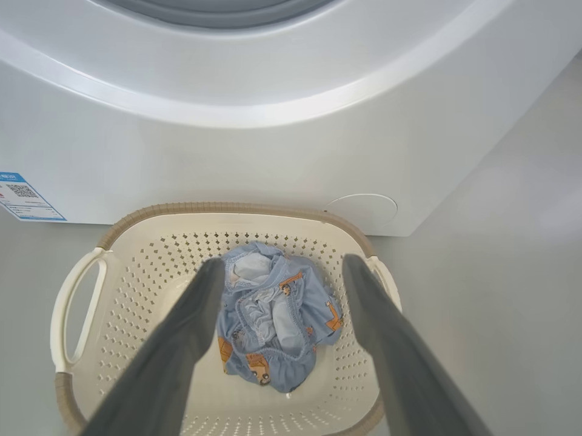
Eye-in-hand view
3D distance between the spot at [431, 192] and the spot at [245, 79] (cm): 27
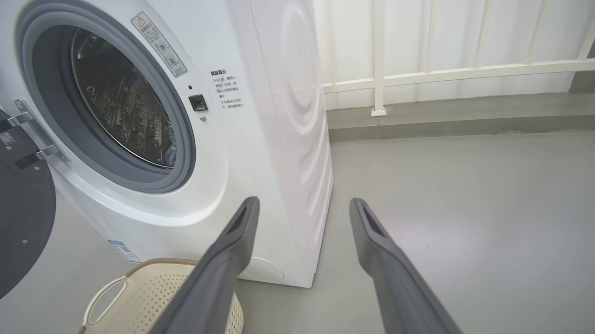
3D distance between the spot at [223, 137] and the spot at [119, 12] (cm): 20
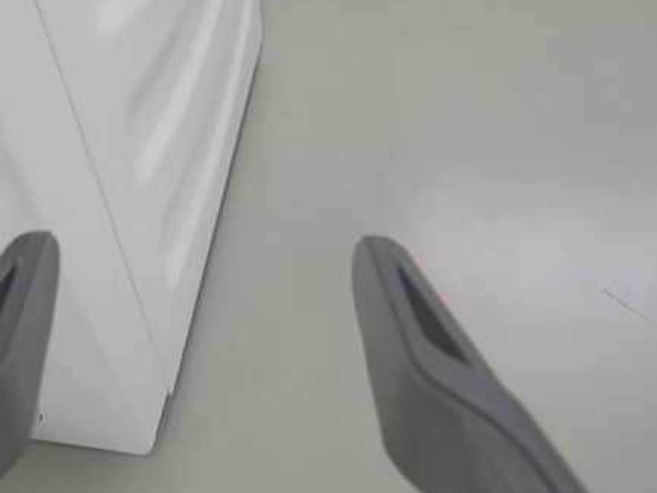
3D distance between the spot at [622, 43] and the spot at [154, 260] (cm): 48
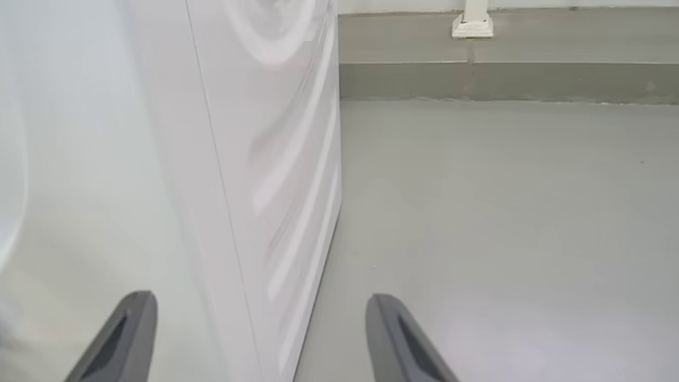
3D distance between the spot at [676, 345] and the spot at [539, 176] (cm): 30
